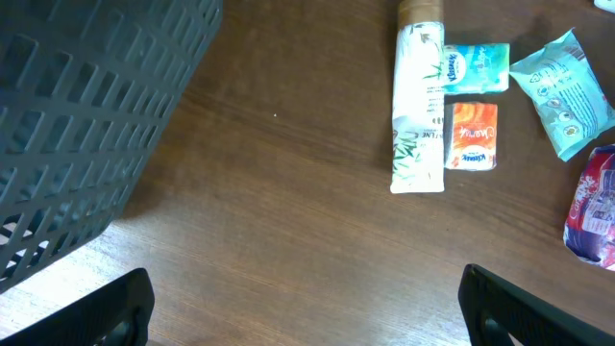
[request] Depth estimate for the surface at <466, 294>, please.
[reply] 3.6 inches.
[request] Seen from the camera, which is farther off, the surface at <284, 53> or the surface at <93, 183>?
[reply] The surface at <284, 53>.
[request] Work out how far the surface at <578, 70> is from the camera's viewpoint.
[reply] 12.7 inches.
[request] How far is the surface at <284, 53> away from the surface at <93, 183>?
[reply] 9.5 inches.
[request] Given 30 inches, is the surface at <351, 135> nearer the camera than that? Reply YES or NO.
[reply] YES.
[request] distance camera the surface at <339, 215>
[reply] 15.0 inches.
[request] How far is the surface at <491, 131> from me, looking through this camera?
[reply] 13.8 inches.
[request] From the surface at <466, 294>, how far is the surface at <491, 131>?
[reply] 12.4 inches.
